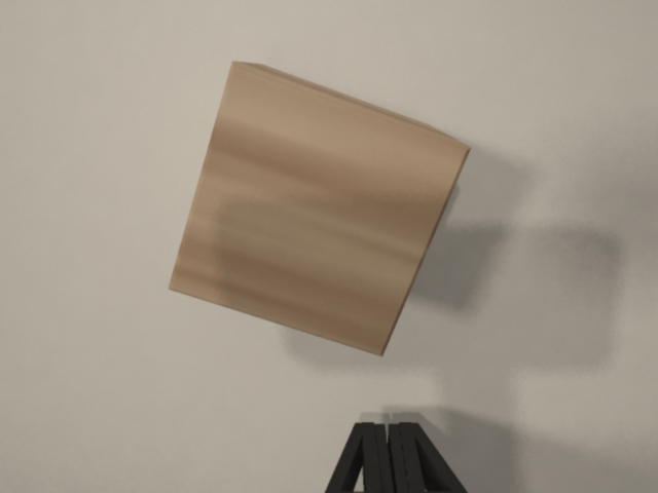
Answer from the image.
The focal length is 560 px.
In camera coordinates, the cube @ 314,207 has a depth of 3.0 inches.
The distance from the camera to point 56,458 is 5.1 inches.
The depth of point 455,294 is 4.6 inches.
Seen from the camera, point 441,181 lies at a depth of 3.0 inches.
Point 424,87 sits 4.1 inches from the camera.
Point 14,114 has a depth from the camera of 4.2 inches.
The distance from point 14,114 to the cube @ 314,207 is 2.7 inches.
